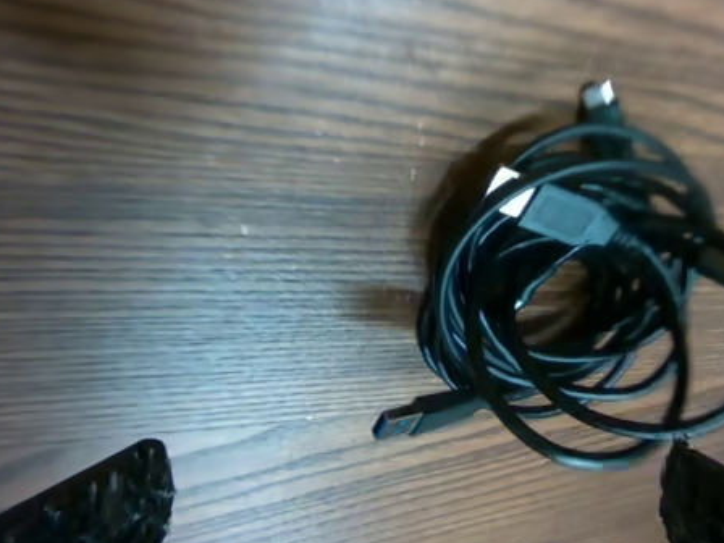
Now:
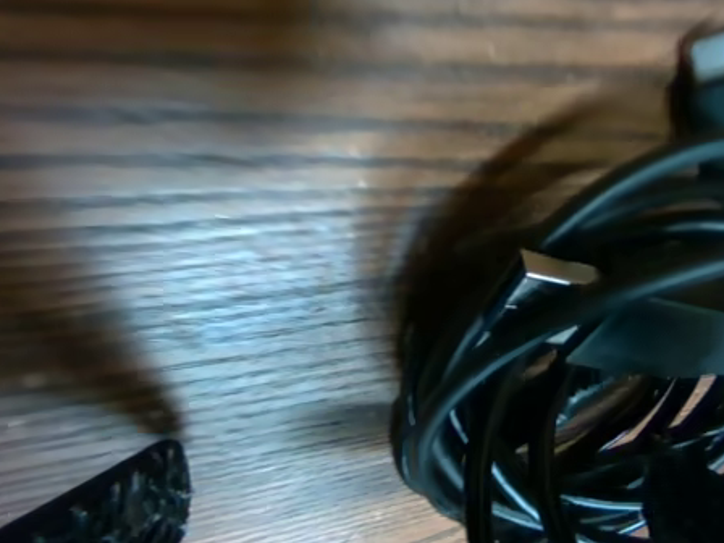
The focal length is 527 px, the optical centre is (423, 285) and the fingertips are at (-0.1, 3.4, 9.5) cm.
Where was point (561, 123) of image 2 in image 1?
[522, 125]
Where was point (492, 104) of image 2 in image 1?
[487, 110]
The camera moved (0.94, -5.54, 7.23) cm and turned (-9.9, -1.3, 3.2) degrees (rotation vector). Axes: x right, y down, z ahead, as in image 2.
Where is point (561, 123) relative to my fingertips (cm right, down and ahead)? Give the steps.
Match in image 1: (522, 125)
Lens distortion: small
Without the rotation = (522, 125) rotated by (9.9, 1.3, -3.2) degrees = (530, 12)
Disparity in y = 12 - 123 = -111 px
Pixels from centre = 12 - 285 = -273 px
Depth = (focal length * move down - pixels from centre * move ahead) / disparity = (527 * (-5.54) - (-273) * 7.23) / (-111) = (-2919.58 - (-1973.79)) / (-111) = -945.79 / (-111) = 8.5 cm
Right of the camera = (x - centre x) * depth / focal length = (561 - 423) * 8.5 / 527 = 2.2 cm
Down from the camera = (y - centre y) * depth / focal length = (123 - 285) * 8.5 / 527 = -2.6 cm
From the fingertips = (right, down, depth) - fingertips = (2.2, -2.6, 8.5) - (-0.1, 3.4, 9.5) = (2.3, -6.0, -1.0) cm
Is that point where the fingertips would close? no
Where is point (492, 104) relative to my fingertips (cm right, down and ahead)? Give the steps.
Match in image 1: (487, 110)
Lens distortion: small
Without the rotation = (487, 110) rotated by (9.9, 1.3, -3.2) degrees = (491, -3)
Disparity in y = -3 - 104 = -107 px
Pixels from centre = -3 - 285 = -288 px
Depth = (focal length * move down - pixels from centre * move ahead) / disparity = (527 * (-5.54) - (-288) * 7.23) / (-107) = (-2919.58 - (-2082.24)) / (-107) = -837.34 / (-107) = 7.8 cm
Right of the camera = (x - centre x) * depth / focal length = (492 - 423) * 7.8 / 527 = 1.0 cm
Down from the camera = (y - centre y) * depth / focal length = (104 - 285) * 7.8 / 527 = -2.7 cm
From the fingertips = (right, down, depth) - fingertips = (1.0, -2.7, 7.8) - (-0.1, 3.4, 9.5) = (1.1, -6.1, -1.7) cm
Is that point where the fingertips would close? no
